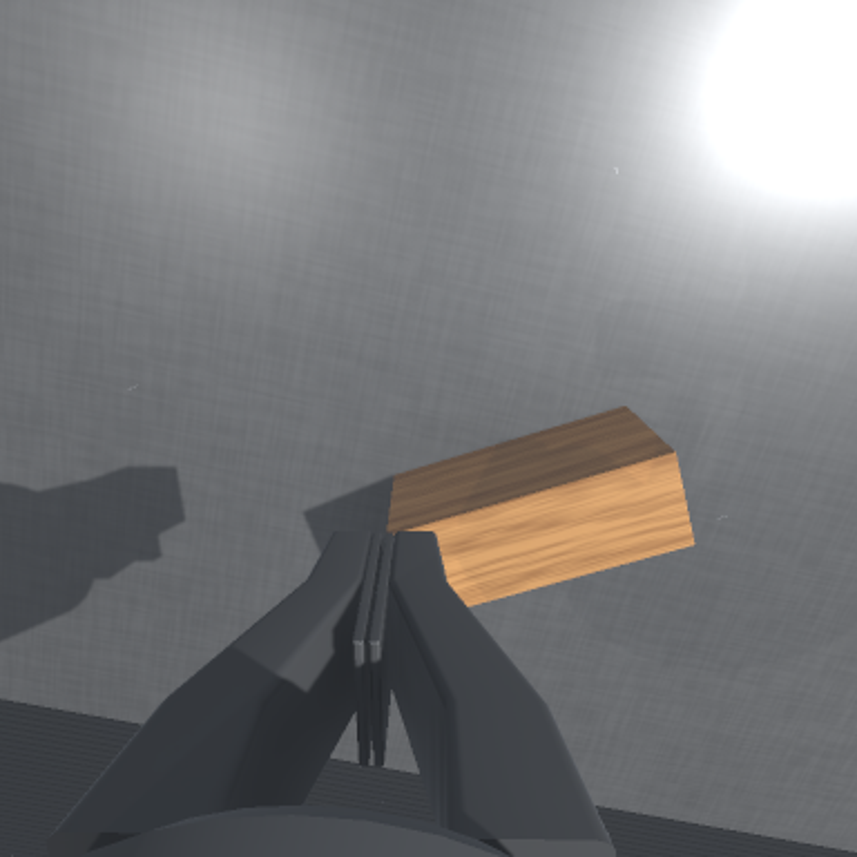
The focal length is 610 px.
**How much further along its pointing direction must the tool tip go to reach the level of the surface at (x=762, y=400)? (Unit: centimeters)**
13.8 centimeters.

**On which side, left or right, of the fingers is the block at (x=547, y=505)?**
Right.

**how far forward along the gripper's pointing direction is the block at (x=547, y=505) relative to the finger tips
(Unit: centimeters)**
That'd be 8.2 centimeters.

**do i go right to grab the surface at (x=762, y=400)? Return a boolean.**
true

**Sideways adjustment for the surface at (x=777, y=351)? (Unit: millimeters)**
144 millimeters right.

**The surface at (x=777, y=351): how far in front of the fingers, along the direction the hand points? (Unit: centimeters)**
Around 13.9 centimeters forward.

